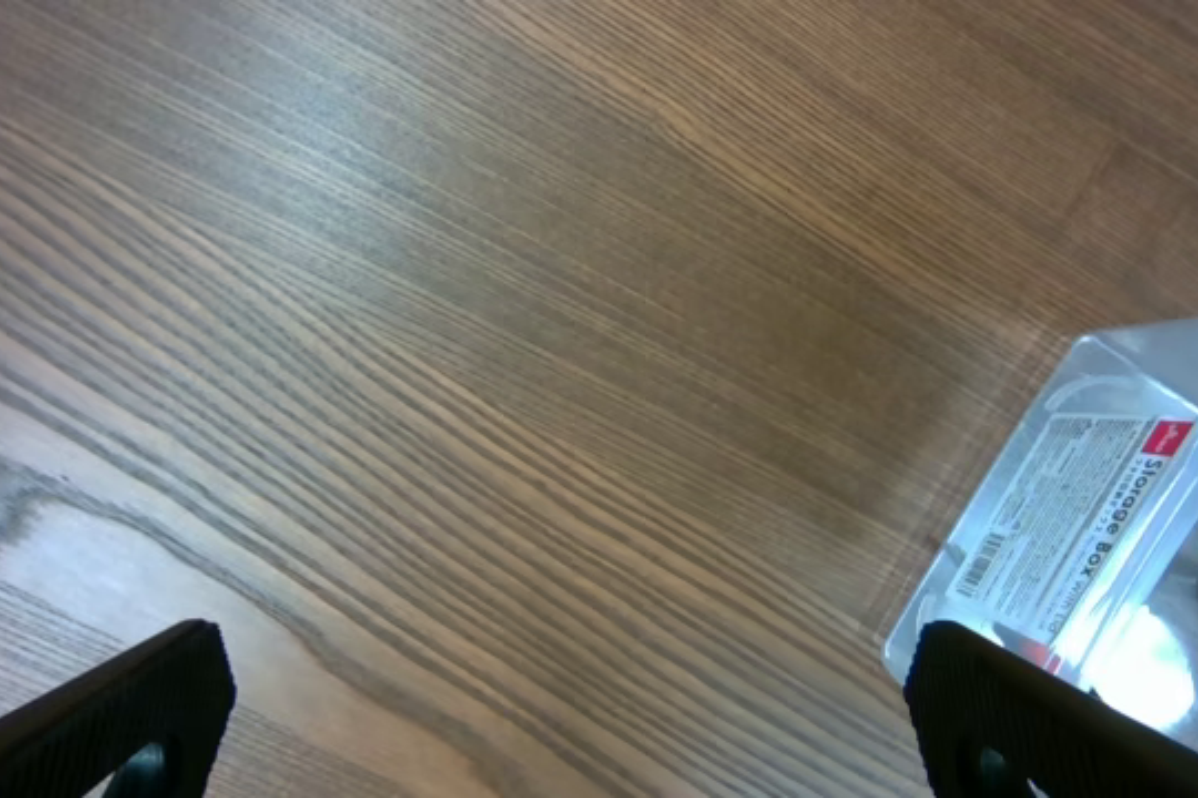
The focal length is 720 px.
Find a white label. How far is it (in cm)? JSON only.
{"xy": [1094, 464], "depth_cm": 23.6}
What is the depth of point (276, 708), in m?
0.28
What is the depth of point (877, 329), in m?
0.28
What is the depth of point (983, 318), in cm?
28.8
